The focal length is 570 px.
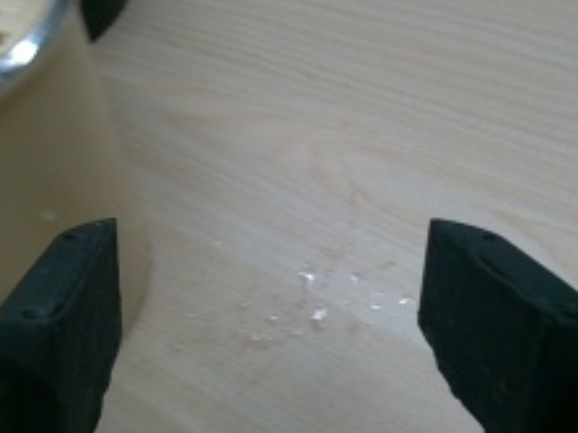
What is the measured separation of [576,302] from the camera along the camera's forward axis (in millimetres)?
76

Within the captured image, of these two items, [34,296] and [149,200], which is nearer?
[34,296]

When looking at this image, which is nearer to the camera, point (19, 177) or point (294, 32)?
point (19, 177)

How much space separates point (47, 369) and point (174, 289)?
0.156 metres

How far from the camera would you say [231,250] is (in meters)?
0.230

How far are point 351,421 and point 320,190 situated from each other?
0.322 feet

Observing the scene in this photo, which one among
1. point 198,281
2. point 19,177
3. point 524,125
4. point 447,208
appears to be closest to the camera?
point 19,177

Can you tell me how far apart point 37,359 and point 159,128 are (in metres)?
0.220

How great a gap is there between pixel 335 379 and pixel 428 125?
13.1cm

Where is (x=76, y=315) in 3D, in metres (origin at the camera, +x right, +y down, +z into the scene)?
(-0.028, 0.013, 0.072)

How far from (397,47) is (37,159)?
23.0 cm

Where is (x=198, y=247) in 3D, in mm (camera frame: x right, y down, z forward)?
(-38, 13, 231)

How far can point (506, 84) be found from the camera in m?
0.286

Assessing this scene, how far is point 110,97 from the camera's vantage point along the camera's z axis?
28.7 cm

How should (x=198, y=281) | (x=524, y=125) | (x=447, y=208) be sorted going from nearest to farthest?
(x=198, y=281)
(x=447, y=208)
(x=524, y=125)

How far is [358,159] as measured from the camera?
0.847 feet

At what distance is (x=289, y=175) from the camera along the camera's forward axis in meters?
0.253

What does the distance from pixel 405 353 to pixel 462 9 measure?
20.8 cm

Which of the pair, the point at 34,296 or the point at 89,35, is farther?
the point at 89,35

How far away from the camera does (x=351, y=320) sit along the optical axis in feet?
0.697

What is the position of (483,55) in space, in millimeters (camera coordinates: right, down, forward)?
(97, -81, 298)

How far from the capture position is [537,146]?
0.262 meters

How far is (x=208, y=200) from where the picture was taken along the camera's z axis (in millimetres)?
245
